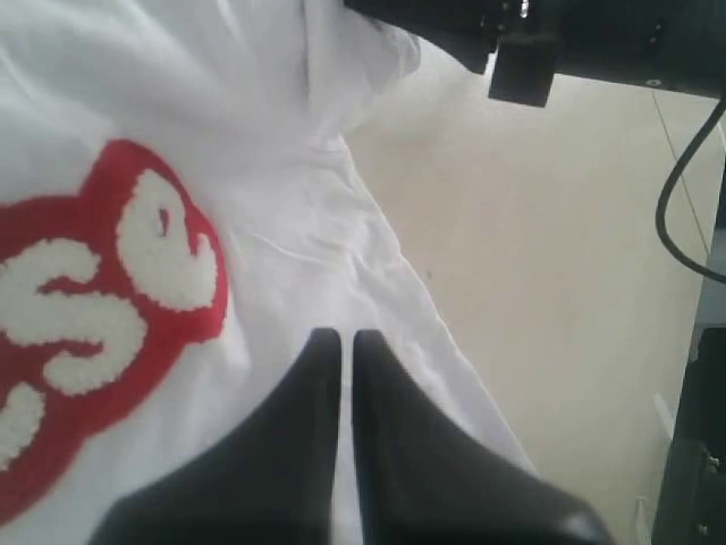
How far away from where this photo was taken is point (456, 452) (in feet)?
0.248

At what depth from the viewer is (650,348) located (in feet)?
1.703

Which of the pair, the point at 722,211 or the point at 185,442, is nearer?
the point at 185,442

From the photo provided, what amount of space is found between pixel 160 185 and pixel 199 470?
0.415ft

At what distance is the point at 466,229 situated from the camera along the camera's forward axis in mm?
330

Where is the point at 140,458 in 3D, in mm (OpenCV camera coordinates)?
(-67, 64, 172)

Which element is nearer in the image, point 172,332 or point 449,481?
point 449,481

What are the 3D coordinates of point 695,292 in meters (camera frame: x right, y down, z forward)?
(0.383, 0.051, 0.644)

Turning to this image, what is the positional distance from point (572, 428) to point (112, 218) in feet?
1.125

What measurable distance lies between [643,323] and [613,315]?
7.1cm

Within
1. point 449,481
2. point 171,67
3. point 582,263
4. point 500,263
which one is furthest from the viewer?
point 582,263

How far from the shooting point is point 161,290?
0.556 ft

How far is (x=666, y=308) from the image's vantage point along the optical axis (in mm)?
565

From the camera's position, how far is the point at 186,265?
17.6 cm

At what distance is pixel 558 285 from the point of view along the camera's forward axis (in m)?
0.404

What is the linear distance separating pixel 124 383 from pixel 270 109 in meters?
0.120

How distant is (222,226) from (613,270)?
38.1 cm

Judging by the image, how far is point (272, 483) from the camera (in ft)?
0.218

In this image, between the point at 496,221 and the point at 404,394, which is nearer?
the point at 404,394

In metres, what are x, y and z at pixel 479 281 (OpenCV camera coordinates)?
(0.071, 0.020, 0.332)

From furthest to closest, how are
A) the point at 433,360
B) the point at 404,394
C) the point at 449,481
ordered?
the point at 433,360 → the point at 404,394 → the point at 449,481

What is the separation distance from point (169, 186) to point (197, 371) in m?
0.062

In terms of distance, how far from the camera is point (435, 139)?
322mm
